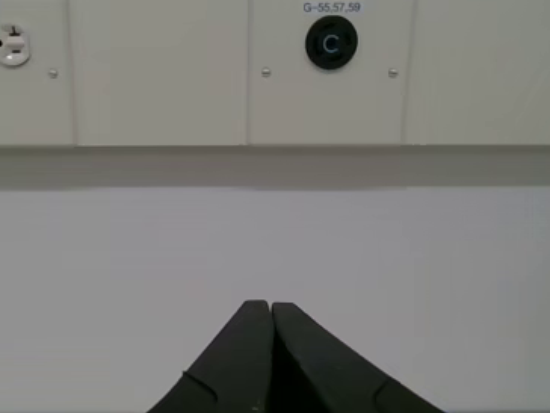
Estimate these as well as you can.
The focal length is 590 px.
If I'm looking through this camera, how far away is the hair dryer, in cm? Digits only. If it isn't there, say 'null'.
null
